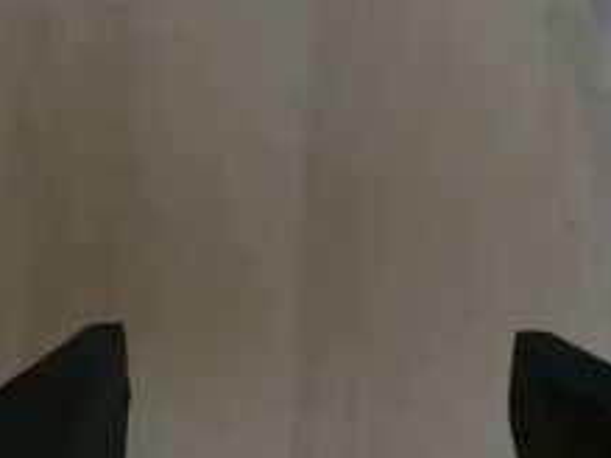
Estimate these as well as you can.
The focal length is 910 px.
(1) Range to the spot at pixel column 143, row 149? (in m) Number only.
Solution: 0.140
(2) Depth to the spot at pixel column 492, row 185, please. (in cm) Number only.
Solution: 16.0
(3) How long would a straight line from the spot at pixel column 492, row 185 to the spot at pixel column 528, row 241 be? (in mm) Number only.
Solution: 13
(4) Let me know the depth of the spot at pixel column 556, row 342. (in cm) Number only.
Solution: 10.2
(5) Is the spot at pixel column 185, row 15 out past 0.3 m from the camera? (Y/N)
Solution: N
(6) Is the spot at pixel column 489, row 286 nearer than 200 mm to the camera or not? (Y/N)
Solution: Y
